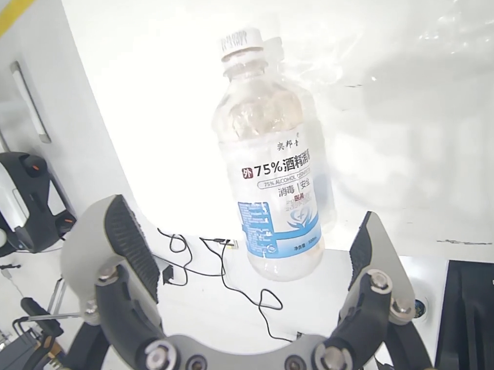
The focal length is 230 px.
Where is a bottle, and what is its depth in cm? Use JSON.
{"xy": [258, 117], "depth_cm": 14.9}
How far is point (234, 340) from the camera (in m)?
1.464
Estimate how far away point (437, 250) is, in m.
0.187
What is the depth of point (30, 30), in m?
1.102
